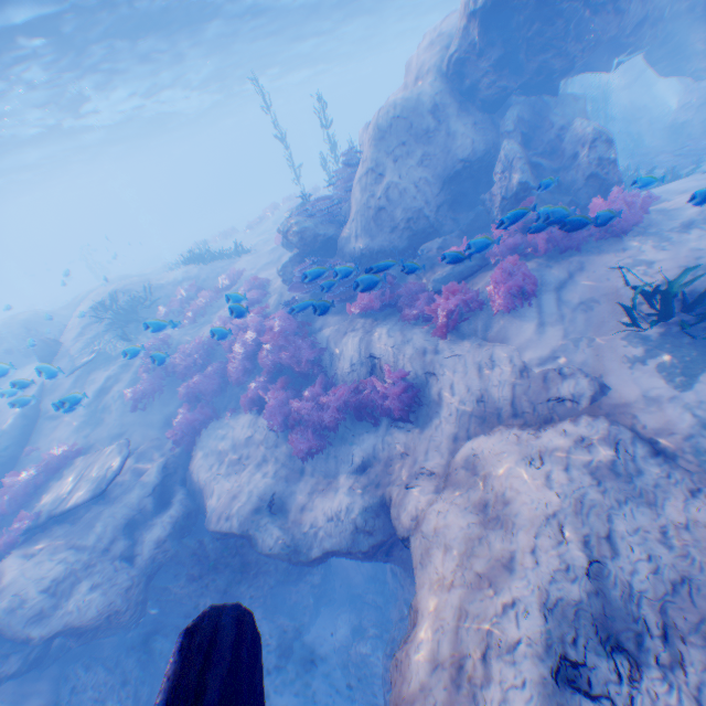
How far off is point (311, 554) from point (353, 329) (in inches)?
236

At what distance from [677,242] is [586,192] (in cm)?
336

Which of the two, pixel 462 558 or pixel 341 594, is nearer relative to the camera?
pixel 462 558

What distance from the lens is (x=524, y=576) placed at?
175 inches

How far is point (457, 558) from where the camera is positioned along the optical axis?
5.21m

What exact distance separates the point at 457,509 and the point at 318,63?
163ft

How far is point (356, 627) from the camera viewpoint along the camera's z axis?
13188mm

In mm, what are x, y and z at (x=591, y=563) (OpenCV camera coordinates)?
(3037, 2672, 4488)

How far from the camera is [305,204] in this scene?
15195 mm

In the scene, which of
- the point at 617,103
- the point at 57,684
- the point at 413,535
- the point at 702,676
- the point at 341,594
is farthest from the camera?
the point at 617,103

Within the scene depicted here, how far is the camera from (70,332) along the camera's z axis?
16.9 metres

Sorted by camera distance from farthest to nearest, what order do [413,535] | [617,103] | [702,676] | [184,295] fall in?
1. [617,103]
2. [184,295]
3. [413,535]
4. [702,676]

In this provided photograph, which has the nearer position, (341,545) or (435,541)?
(435,541)

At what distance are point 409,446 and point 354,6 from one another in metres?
31.8

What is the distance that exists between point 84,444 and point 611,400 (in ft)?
50.0

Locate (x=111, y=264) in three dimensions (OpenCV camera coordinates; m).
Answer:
(-22.66, -8.35, 33.19)

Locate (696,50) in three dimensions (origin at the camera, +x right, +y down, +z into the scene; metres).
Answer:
(11.72, -10.33, 12.04)

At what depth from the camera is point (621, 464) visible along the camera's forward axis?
5344 millimetres

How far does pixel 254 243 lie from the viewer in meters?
23.8

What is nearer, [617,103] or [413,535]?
[413,535]

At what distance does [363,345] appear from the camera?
999 cm

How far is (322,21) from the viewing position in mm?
25859

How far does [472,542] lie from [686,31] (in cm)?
1829
